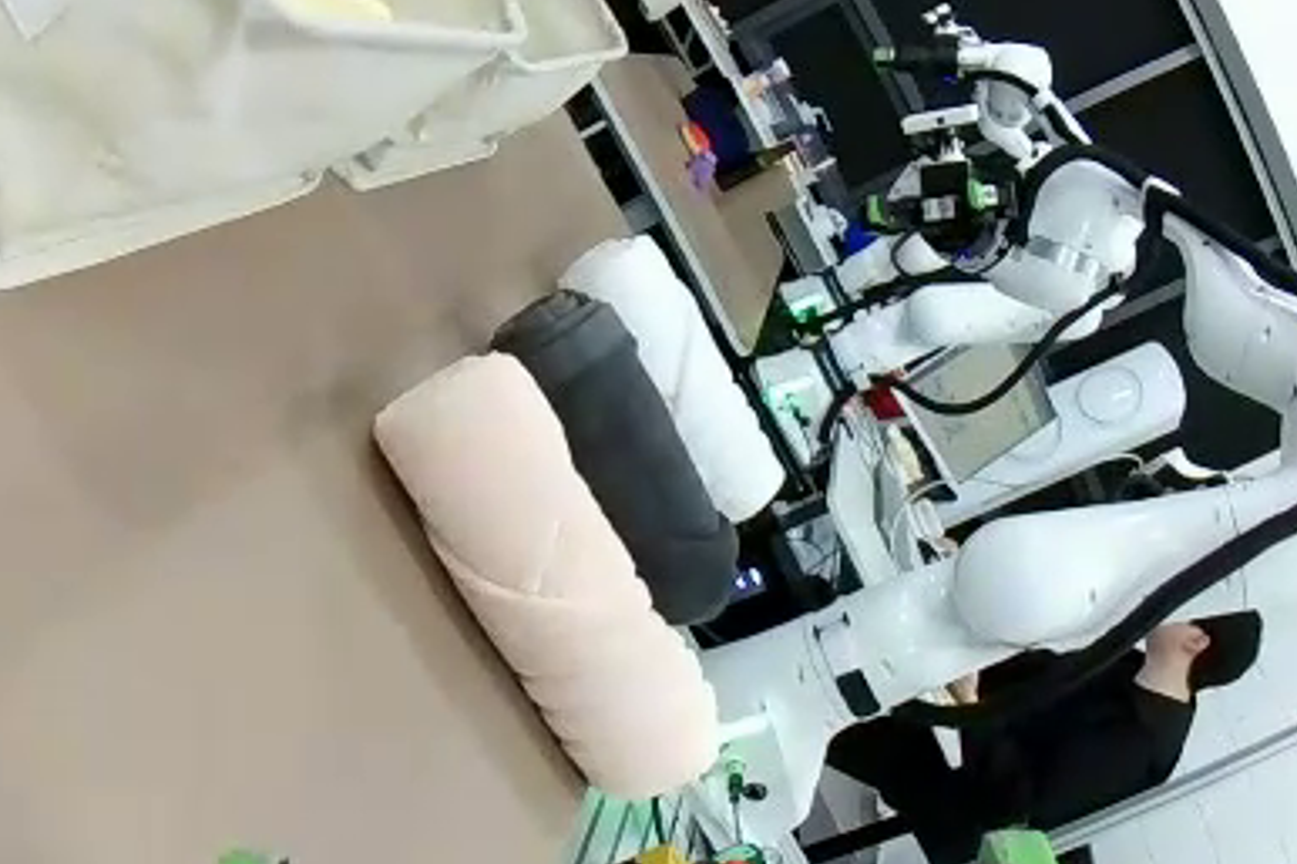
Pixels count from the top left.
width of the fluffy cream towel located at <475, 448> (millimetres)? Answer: 71 mm.
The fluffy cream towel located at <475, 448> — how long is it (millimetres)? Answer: 216 mm.
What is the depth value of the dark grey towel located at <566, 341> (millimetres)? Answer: 657 mm.
